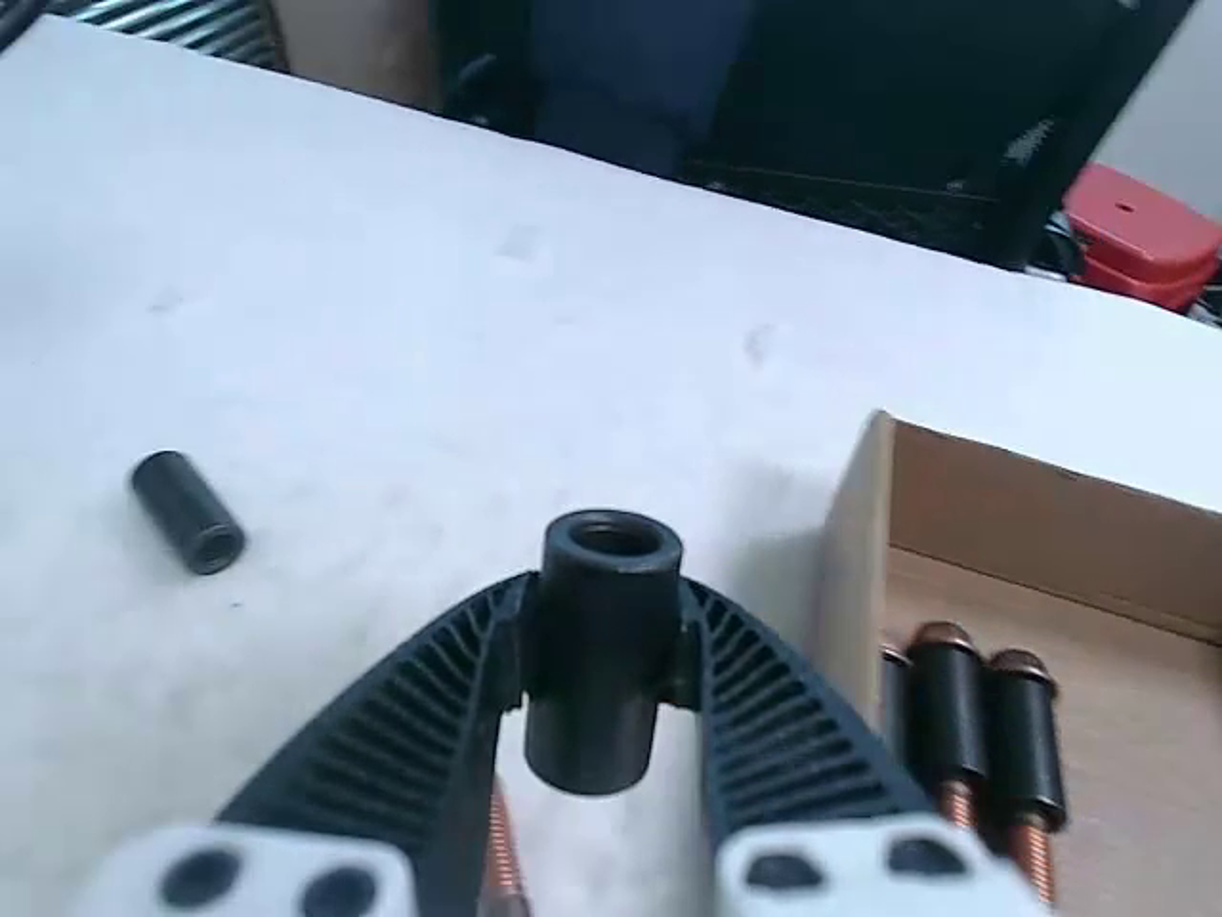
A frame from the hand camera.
What is the length of the loose black sleeve at its widest or tallest, whichever is longer?
[1] 2.3 centimetres
[2] 4.1 centimetres
[3] 7.5 centimetres
[4] 1.3 centimetres
Answer: [2] 4.1 centimetres
